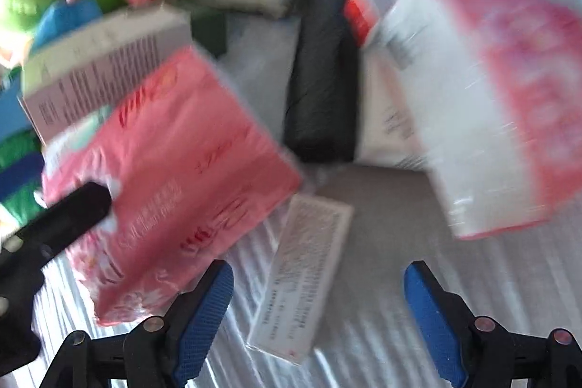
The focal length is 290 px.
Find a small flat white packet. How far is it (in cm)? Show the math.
Location: (305, 280)
Edge pixels: (269, 269), (330, 287)
Apparent size = sqrt((330 - 269)**2 + (287 - 269)**2) = 64 px
Actual size ~ 2.9 cm
Depth = focal length * actual size / apparent size = 290 * 2.9 / 64 = 13.1 cm
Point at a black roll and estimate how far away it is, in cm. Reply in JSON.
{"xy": [319, 65], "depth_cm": 13.4}
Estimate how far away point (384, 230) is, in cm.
13.1
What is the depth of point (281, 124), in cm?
15.9
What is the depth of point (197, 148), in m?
0.101
